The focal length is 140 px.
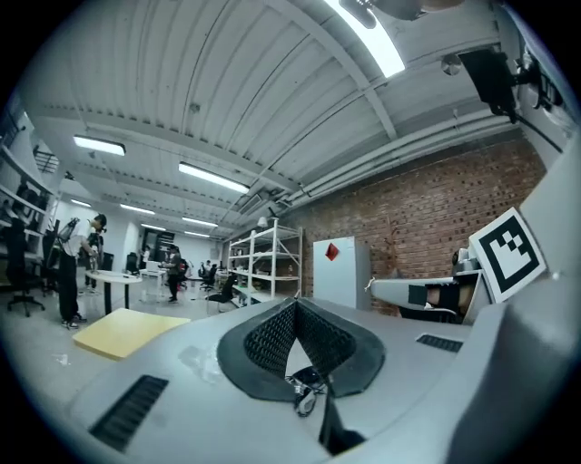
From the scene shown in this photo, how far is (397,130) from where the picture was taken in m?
1.344

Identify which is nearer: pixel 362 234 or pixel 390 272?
pixel 390 272

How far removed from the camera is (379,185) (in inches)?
68.28

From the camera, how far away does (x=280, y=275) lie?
114.64 inches

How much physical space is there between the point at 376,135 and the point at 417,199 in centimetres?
100.6

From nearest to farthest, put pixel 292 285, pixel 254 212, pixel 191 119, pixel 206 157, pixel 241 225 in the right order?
pixel 191 119
pixel 206 157
pixel 292 285
pixel 254 212
pixel 241 225

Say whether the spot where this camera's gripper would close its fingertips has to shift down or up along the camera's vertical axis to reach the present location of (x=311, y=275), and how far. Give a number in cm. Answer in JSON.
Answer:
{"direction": "down", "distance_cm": 71.4}

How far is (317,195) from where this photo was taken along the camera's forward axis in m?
2.344

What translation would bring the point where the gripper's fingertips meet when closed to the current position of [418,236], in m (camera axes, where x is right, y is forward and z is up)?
(1.411, 1.168, -0.002)

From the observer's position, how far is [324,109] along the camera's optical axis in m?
1.236

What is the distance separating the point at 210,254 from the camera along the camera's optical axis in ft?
19.287

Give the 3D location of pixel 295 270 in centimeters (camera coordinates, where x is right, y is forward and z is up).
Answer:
(1.3, 263.0, -76.9)

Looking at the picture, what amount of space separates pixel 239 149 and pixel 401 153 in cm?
220.8

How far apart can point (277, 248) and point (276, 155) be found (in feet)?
4.984

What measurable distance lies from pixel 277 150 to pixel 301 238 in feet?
5.288

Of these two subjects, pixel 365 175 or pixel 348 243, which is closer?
pixel 348 243

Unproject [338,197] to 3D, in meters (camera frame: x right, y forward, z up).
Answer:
(0.732, 2.236, 0.580)

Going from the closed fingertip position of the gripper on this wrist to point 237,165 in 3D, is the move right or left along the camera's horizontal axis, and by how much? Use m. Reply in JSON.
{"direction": "left", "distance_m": 0.898}

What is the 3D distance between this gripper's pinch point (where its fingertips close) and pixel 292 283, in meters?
2.732

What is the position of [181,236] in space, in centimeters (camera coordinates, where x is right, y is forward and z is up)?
(-514.1, 520.5, -21.8)

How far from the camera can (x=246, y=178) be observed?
2497 millimetres

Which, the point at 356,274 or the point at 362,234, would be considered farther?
the point at 362,234

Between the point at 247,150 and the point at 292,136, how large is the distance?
0.730 metres

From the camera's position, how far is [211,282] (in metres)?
5.330

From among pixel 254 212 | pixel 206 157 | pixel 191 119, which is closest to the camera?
pixel 191 119

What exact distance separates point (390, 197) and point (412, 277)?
41.22 inches

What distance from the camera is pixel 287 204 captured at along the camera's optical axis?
9.011 ft
